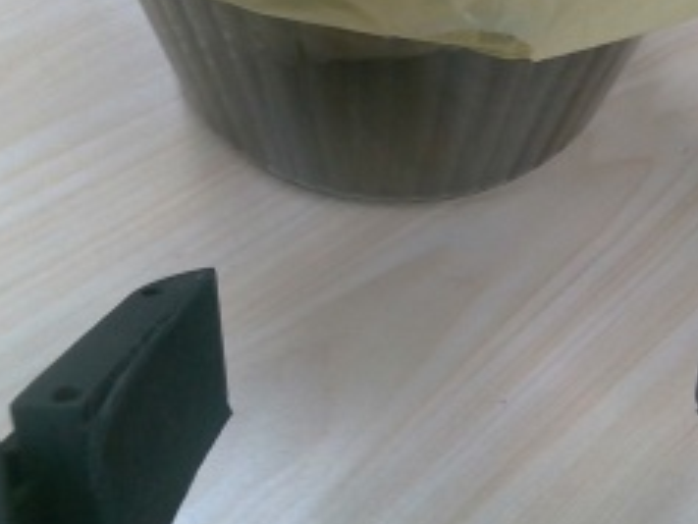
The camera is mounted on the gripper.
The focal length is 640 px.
depth order the bin seen at column 378, row 104 vs the spot at column 187, row 192 - farther ... the spot at column 187, row 192
closest between the spot at column 328, row 54 and the spot at column 107, row 222 ... the spot at column 328, row 54
depth to the spot at column 257, row 272 ... 20.7 cm
the spot at column 248, row 231 depth from viewpoint ... 21.3 cm
depth at the spot at column 602, row 475 ... 17.7 cm
distance camera to the spot at column 363, row 166 ... 19.5 cm
